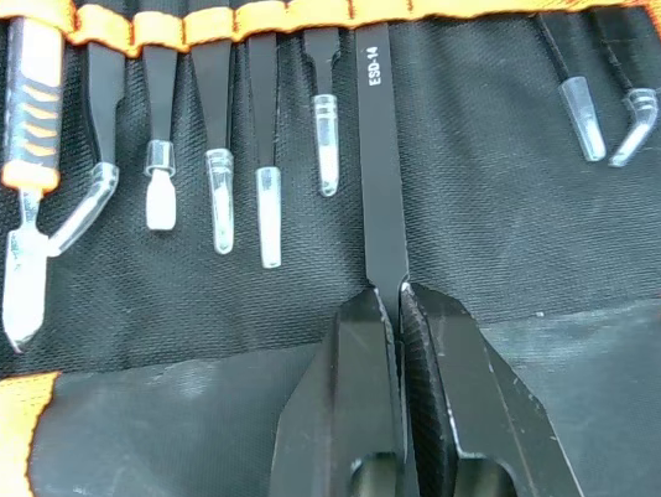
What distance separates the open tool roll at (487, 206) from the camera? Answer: 11.6 cm
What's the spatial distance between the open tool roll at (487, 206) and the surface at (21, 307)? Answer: 10.6 cm
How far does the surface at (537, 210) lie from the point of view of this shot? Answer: 11.6 cm
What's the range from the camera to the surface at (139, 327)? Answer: 10.9 cm
